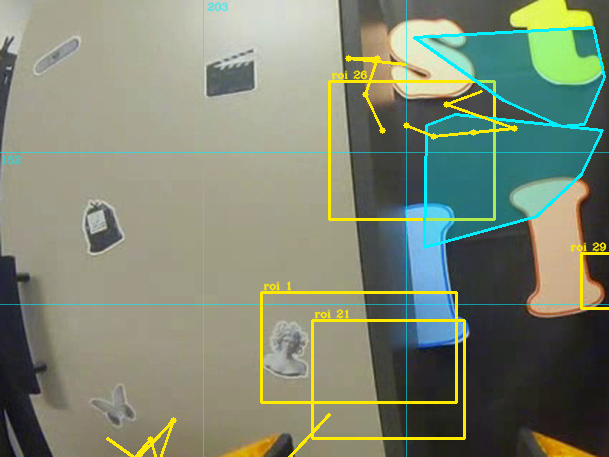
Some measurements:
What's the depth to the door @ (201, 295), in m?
0.372
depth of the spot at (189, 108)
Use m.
0.378
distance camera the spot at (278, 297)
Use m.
0.356
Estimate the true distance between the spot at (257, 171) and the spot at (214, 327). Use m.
0.148
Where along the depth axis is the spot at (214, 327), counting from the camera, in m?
0.369
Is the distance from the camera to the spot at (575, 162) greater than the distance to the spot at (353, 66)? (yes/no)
yes
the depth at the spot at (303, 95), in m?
0.357
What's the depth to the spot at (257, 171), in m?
0.362
